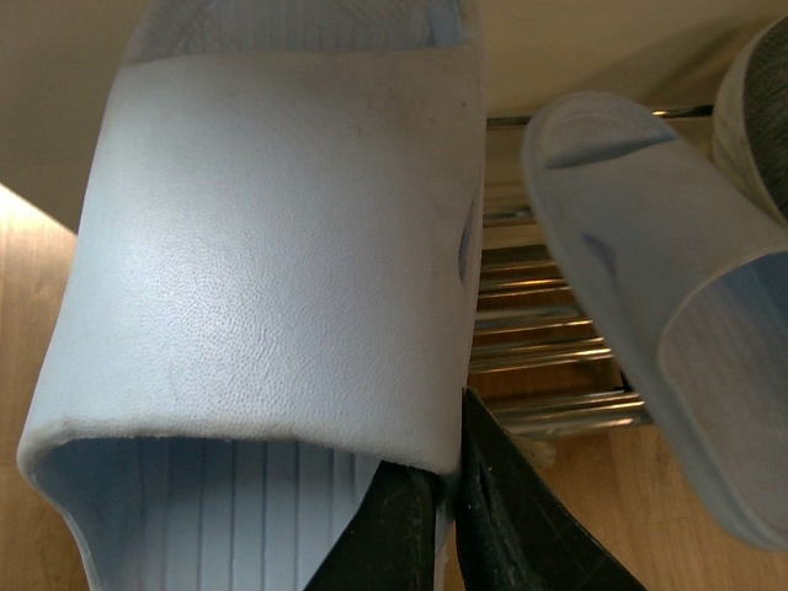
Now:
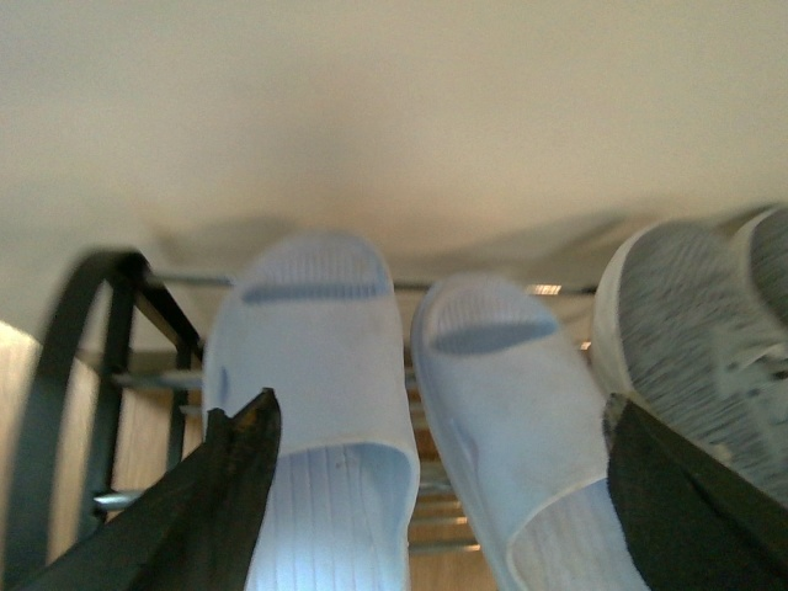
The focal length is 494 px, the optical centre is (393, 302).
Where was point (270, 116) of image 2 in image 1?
out of view
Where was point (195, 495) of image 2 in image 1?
on the gripper
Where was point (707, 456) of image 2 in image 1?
on the gripper
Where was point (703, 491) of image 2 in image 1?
on the gripper
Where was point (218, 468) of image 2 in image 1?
on the gripper
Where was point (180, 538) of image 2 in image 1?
on the gripper
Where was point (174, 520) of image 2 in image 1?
on the gripper
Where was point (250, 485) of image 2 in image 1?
on the gripper
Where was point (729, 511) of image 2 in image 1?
on the gripper
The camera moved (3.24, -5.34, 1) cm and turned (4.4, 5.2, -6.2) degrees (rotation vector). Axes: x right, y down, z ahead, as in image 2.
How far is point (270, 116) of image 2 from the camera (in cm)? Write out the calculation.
Match in image 1: out of view, so can't triangulate
Depth by eye ≈ 22.3 cm
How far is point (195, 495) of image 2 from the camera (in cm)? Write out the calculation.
Match in image 1: it moves with the camera, so can't triangulate
Depth by eye ≈ 6.8 cm
